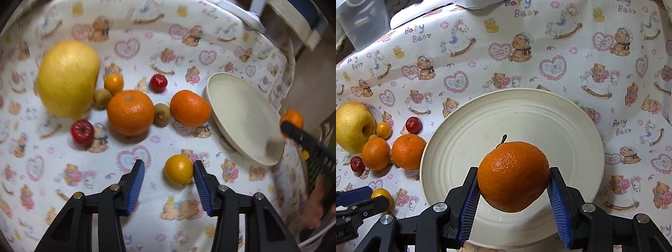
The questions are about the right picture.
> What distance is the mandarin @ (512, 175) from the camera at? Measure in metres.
0.095 metres
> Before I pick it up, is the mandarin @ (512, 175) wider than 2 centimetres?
yes
